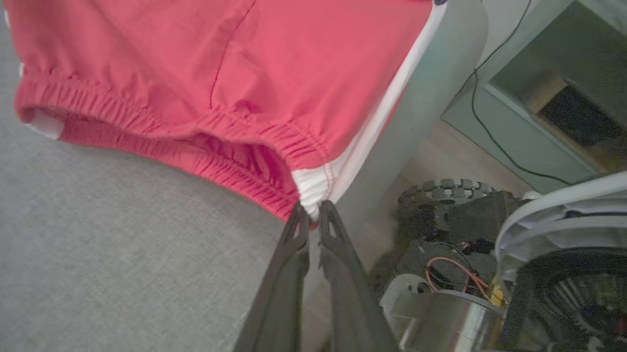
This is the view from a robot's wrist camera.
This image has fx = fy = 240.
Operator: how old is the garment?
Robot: can't tell from a photo
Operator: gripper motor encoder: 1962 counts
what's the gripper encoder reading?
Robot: The gripper motor encoder reads 1962 counts.
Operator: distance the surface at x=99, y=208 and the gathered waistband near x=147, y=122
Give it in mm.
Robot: Approximately 62 mm.
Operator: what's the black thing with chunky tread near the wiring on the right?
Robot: It looks like a knobbly rubber wheel.
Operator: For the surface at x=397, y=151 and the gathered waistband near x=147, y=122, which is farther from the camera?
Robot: The surface at x=397, y=151 is the more distant one.
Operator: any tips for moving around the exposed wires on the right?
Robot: keep clear, don't snag or pull them
